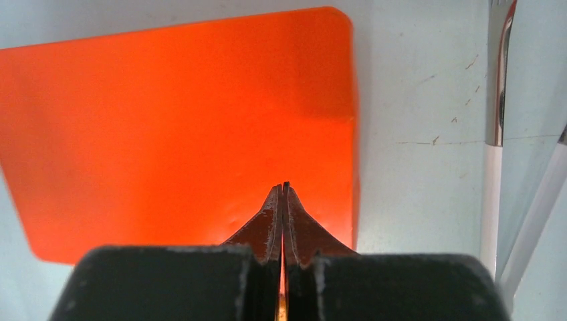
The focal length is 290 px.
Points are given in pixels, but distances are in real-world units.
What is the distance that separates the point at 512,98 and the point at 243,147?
0.665ft

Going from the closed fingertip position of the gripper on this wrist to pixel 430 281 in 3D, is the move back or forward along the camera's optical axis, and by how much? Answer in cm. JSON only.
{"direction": "back", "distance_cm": 11.8}

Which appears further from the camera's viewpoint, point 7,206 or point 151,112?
point 7,206

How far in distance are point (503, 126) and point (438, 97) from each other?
0.171ft

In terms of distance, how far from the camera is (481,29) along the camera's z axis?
20.3 centimetres

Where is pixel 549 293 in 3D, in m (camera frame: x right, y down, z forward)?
(0.219, 0.111, 0.238)

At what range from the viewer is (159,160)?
0.812 feet

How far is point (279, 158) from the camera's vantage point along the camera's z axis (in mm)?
222

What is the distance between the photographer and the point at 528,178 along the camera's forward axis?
0.720 feet

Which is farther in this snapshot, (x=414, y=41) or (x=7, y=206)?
(x=7, y=206)

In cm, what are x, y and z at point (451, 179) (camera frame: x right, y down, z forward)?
(13.5, 1.6, 23.4)

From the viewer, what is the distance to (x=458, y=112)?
220 mm

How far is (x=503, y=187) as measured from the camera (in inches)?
8.88

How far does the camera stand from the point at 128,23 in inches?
10.63

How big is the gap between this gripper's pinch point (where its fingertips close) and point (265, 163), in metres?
0.079

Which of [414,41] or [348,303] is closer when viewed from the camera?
[348,303]

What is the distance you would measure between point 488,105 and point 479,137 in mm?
25

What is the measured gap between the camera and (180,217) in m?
0.261

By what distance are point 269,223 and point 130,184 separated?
0.712ft

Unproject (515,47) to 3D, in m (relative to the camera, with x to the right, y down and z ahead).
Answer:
(0.161, -0.079, 0.201)

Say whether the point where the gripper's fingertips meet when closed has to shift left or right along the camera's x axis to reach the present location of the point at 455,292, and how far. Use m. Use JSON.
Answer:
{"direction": "right", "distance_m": 0.020}

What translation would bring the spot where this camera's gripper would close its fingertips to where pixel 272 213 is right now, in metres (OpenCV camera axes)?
(-0.003, 0.003, -0.043)

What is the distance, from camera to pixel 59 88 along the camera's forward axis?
23.8 cm

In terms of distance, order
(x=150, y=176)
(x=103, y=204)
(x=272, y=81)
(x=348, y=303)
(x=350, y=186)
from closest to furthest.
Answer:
(x=348, y=303) → (x=272, y=81) → (x=350, y=186) → (x=150, y=176) → (x=103, y=204)

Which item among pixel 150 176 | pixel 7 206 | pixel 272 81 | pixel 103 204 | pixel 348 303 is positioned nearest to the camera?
pixel 348 303

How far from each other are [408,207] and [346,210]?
5.9cm

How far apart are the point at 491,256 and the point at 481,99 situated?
0.132m
